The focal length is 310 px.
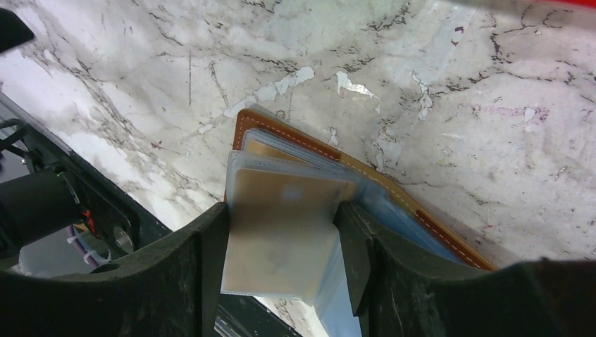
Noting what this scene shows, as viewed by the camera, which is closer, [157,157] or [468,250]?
[468,250]

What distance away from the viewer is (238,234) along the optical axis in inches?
5.83

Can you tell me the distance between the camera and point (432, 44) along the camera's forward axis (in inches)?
4.25

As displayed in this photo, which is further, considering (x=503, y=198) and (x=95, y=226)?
(x=95, y=226)

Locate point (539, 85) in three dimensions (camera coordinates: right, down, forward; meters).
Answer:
(0.077, -0.027, 0.096)

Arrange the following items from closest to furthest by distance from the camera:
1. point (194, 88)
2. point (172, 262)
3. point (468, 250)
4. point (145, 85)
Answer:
point (172, 262), point (468, 250), point (194, 88), point (145, 85)

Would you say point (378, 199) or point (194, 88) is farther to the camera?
point (194, 88)

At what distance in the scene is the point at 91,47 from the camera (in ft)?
0.72

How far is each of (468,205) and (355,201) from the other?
0.153 feet

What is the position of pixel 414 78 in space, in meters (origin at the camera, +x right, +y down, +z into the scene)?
(0.044, -0.034, 0.115)

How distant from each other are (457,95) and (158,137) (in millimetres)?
191

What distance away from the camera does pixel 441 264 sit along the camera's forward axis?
7.2 cm

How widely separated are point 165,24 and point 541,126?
0.609 feet

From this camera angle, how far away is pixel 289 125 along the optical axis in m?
0.15

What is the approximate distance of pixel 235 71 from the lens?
159 millimetres

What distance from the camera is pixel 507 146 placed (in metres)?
0.11

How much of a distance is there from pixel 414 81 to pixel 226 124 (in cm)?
10.5

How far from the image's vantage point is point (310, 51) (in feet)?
0.44

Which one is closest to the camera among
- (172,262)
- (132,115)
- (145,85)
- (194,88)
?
(172,262)

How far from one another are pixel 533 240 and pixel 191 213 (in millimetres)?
206

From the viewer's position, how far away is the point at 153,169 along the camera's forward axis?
237 mm

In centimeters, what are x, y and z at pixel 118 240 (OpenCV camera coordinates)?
(-18.1, 7.3, 30.7)

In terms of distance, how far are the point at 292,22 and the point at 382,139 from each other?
0.06 meters
